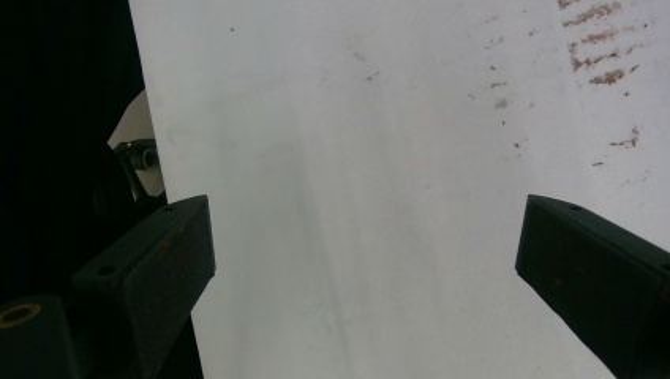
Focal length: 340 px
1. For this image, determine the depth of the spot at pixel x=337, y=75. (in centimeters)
about 18.2cm
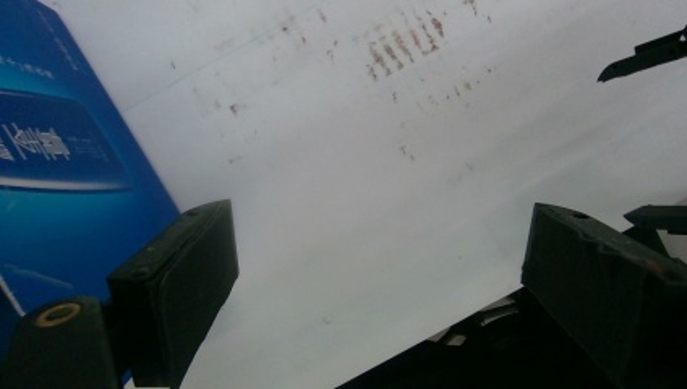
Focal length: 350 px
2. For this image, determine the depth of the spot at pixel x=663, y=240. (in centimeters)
about 33.8cm
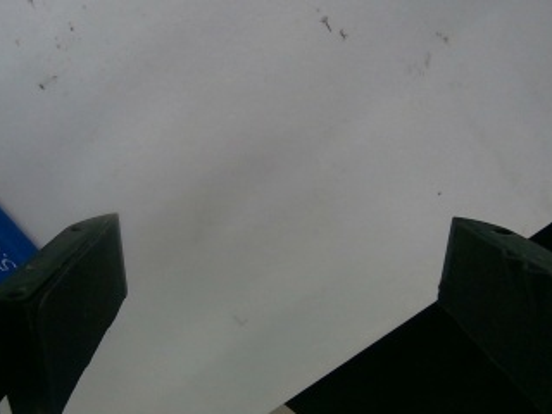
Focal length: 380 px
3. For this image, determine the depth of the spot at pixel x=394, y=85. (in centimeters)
about 19.8cm
